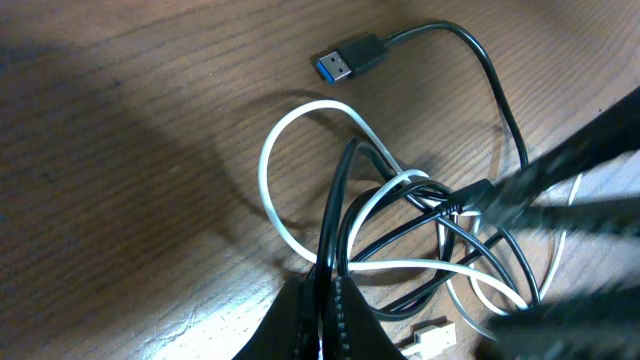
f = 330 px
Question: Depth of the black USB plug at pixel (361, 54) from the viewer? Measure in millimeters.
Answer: 163 mm.

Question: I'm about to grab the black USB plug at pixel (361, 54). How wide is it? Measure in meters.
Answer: 0.016 m.

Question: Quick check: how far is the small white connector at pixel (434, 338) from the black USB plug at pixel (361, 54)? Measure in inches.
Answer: 6.0 in.

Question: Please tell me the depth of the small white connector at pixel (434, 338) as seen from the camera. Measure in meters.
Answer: 0.173 m.

